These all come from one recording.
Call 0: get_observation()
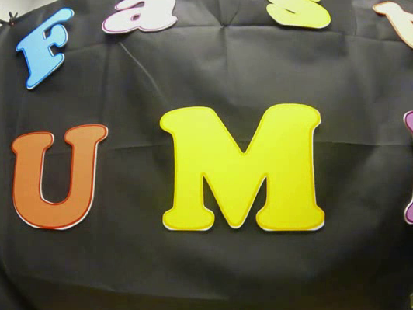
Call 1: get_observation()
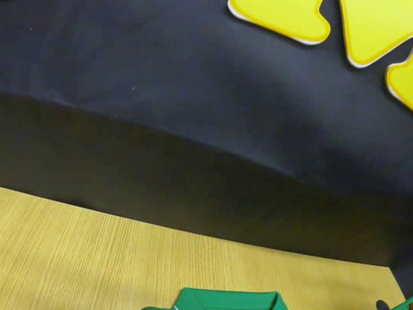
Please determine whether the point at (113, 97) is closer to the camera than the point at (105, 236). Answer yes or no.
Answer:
Yes
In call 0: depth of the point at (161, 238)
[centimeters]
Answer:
47.0 cm
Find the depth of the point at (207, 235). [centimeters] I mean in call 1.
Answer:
39.3 cm
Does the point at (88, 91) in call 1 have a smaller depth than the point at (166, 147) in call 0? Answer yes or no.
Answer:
Yes
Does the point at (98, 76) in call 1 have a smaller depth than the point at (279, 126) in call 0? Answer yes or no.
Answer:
Yes
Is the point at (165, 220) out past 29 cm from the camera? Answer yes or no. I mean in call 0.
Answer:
Yes
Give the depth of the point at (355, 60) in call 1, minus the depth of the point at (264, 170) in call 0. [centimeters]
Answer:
-20.7 cm
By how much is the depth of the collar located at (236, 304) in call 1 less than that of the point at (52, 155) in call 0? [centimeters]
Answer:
25.0 cm
